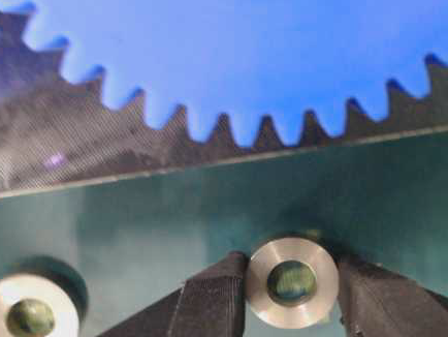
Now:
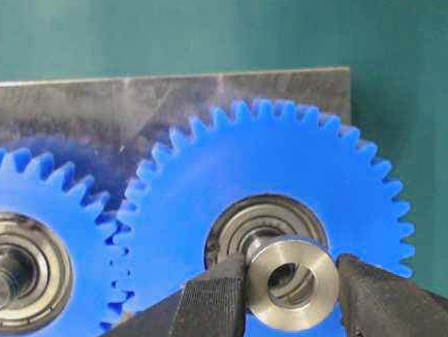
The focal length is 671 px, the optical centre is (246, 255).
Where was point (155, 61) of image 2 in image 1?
out of view
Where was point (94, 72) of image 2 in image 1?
out of view
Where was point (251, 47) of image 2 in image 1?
out of view
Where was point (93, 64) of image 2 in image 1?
out of view
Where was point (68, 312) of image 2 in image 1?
out of view
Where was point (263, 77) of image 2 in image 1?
out of view
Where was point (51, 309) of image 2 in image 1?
out of view
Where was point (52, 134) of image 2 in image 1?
out of view
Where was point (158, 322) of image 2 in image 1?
on the gripper
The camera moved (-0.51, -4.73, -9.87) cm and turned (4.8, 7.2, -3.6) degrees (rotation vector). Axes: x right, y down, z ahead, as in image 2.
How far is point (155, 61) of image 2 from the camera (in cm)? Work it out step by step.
Match in image 1: out of view, so can't triangulate
Depth: about 22.2 cm
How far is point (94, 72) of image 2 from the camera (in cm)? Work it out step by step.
Match in image 1: out of view, so can't triangulate
Depth: about 22.1 cm
